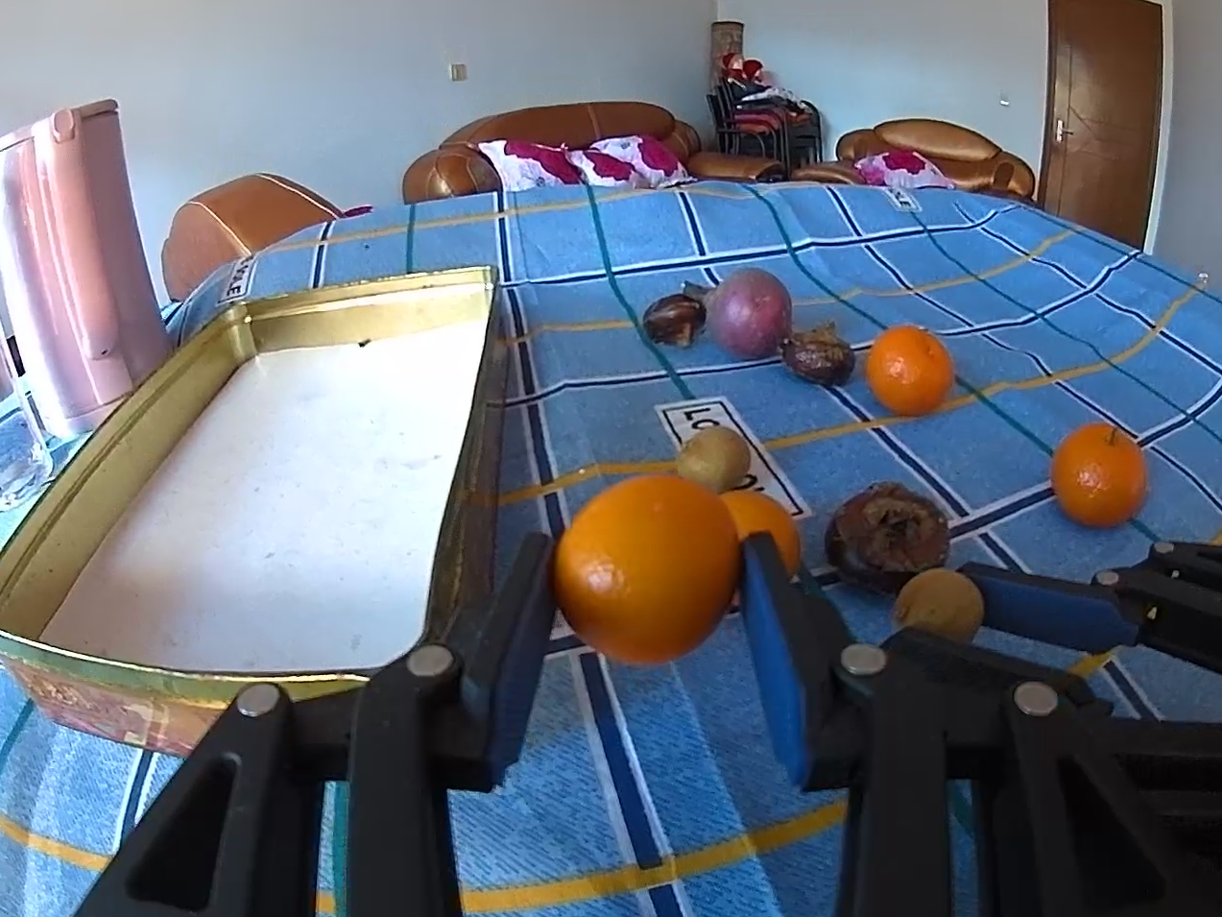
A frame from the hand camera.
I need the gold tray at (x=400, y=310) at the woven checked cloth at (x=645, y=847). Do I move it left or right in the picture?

right

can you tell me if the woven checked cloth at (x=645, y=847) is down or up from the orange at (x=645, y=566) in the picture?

down

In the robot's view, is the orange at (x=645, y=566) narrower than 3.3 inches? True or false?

true

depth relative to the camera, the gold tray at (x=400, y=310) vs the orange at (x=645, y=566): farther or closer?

farther

